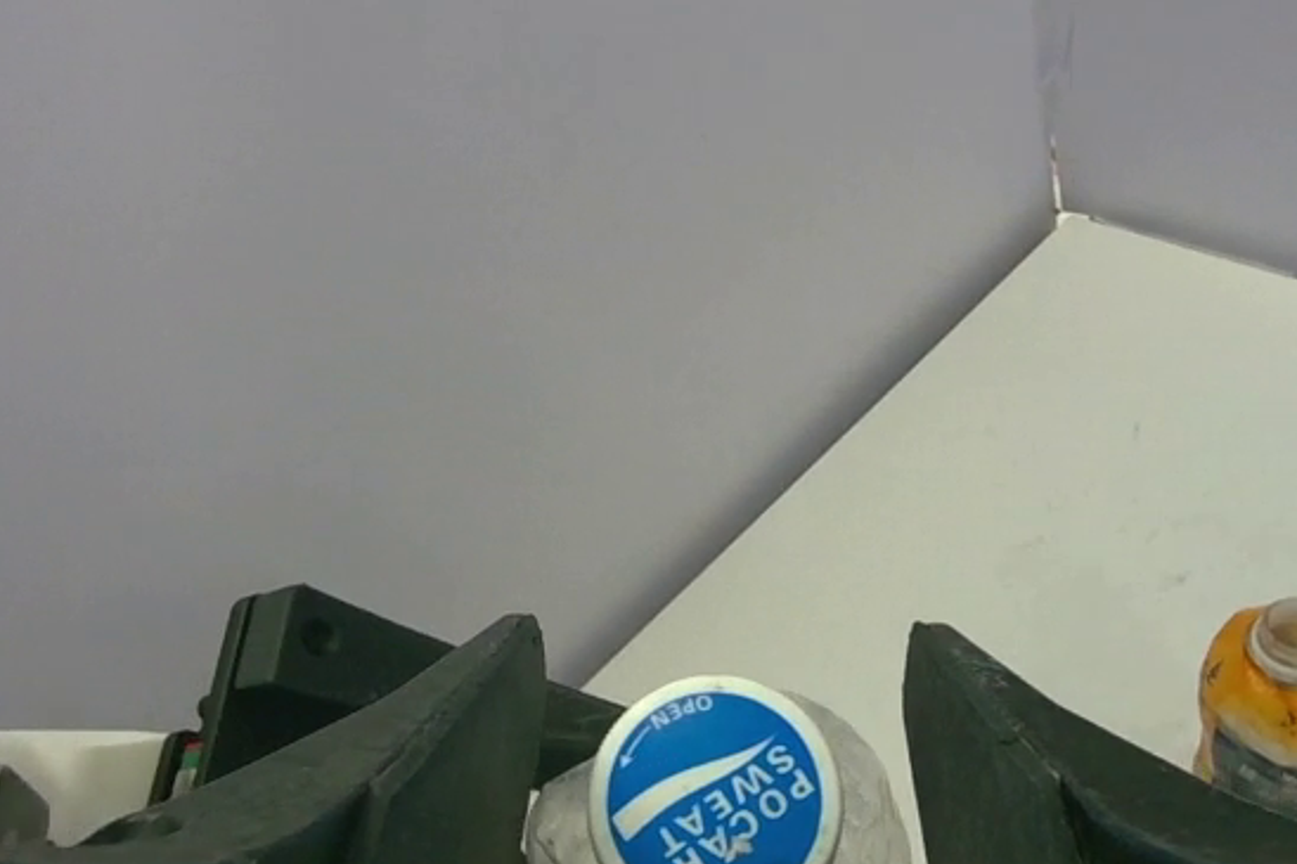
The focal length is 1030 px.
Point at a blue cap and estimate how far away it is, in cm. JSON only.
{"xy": [715, 777], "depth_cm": 11.6}
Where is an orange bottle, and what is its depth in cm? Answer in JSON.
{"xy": [1281, 690], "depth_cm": 40.2}
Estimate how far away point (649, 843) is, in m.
0.113
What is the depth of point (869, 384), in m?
0.850
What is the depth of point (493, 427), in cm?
62.1
